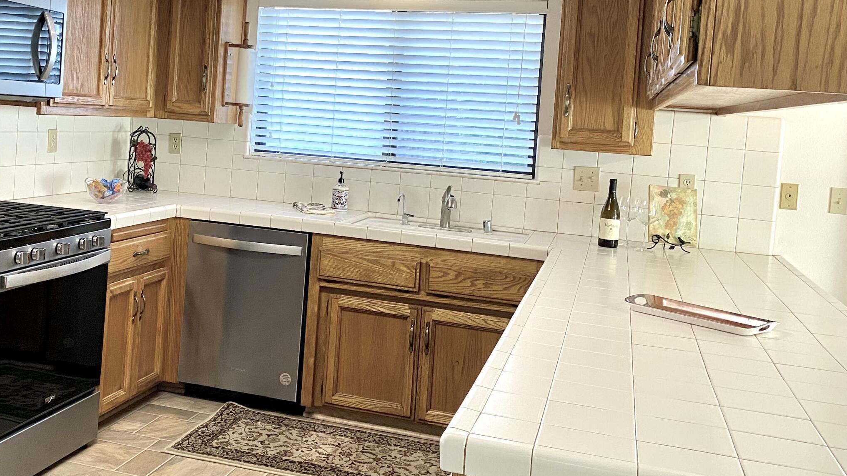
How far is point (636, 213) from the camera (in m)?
4.04
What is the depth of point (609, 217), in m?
4.05
